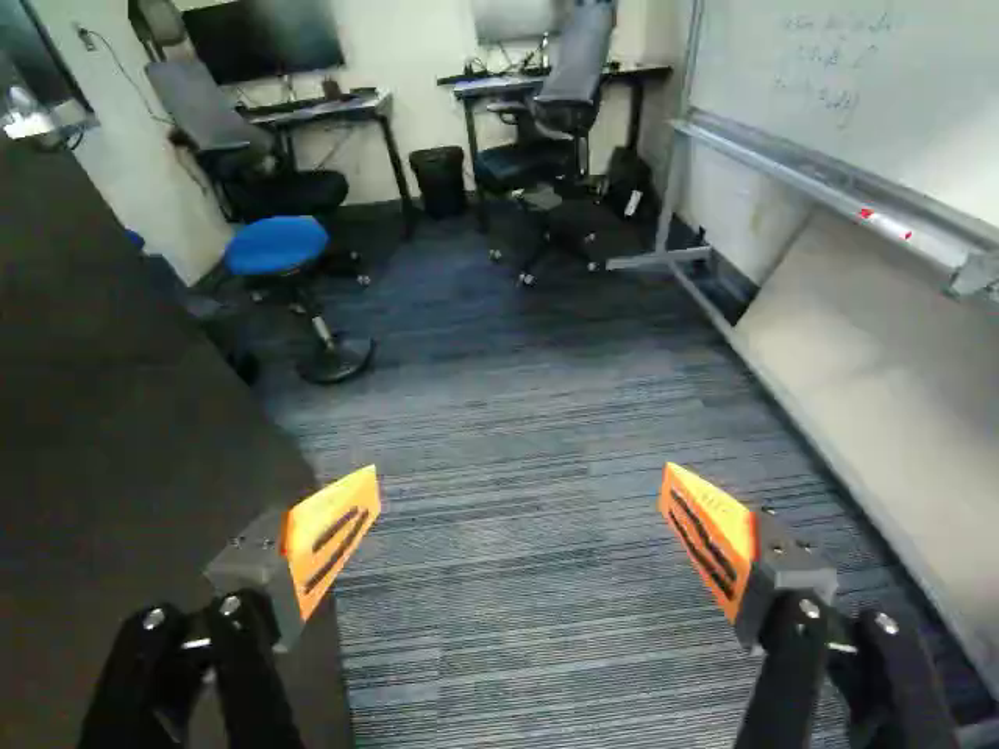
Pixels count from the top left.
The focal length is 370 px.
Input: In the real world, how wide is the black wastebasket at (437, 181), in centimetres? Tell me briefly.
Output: Measured across, the black wastebasket at (437, 181) comes to 32.0 centimetres.
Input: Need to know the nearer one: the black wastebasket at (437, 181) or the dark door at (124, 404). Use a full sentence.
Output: Of the two, the black wastebasket at (437, 181) and the dark door at (124, 404), the one nearest the camera is the dark door.
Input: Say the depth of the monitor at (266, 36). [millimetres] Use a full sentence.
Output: The distance between the lens and the monitor at (266, 36) is 2047 millimetres.
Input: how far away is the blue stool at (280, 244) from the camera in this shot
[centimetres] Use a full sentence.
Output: The estimated depth of the blue stool at (280, 244) from the camera is 117.6 centimetres.
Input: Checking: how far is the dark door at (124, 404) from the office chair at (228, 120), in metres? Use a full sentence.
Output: The dark door at (124, 404) and the office chair at (228, 120) are 1.956 metres apart.
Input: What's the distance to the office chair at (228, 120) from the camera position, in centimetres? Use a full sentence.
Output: From where the picture was taken, the office chair at (228, 120) is about 169.6 centimetres away.
